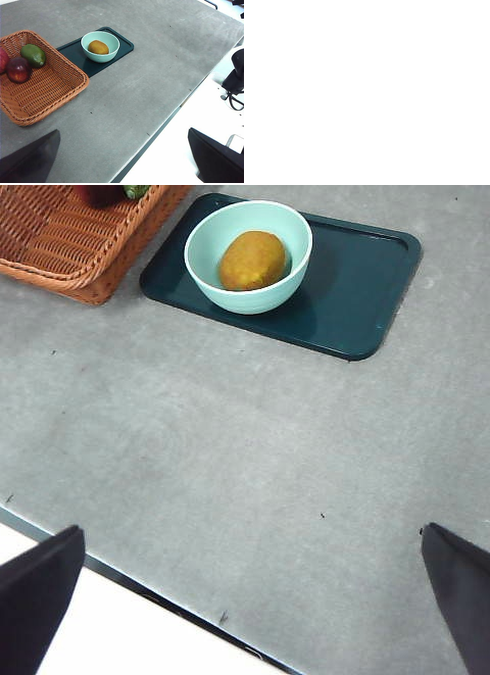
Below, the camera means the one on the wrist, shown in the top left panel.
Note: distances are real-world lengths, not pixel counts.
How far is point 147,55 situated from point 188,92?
0.195 m

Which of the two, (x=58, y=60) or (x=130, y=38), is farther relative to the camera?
(x=130, y=38)

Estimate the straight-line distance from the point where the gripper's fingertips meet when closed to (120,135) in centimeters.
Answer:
31.8

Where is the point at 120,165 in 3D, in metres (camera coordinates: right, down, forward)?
(-0.009, 0.165, 0.388)

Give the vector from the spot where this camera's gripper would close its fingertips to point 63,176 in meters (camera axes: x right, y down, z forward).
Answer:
(-0.128, 0.146, 0.236)

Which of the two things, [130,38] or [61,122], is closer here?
[61,122]

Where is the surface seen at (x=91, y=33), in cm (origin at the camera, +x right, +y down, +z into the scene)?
(-11.1, -19.5, 57.6)

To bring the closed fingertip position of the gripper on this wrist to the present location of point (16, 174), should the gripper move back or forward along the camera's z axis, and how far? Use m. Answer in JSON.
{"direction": "back", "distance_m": 0.043}

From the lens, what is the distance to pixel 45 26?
2.139ft

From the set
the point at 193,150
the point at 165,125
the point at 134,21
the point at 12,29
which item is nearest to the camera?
the point at 193,150

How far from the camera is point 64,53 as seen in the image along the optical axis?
1.889ft

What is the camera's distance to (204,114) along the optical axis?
508 mm

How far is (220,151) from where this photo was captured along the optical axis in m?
0.088

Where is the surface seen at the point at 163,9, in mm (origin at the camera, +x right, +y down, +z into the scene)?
(188, -408, 858)

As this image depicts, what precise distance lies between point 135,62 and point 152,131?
25.9 centimetres

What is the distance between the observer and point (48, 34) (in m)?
0.626

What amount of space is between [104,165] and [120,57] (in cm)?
36.1

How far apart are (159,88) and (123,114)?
0.503 ft

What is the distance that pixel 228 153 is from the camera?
0.086 meters

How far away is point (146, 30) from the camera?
0.725 meters

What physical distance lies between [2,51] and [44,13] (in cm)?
32.6

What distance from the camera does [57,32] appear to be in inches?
25.19

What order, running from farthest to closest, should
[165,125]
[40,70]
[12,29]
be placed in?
[12,29], [40,70], [165,125]

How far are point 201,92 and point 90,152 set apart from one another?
0.386m

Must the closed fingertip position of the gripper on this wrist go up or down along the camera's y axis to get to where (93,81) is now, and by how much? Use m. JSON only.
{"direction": "up", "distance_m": 0.062}

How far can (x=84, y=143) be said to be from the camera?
15.99 inches

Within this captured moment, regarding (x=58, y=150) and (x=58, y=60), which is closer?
(x=58, y=150)
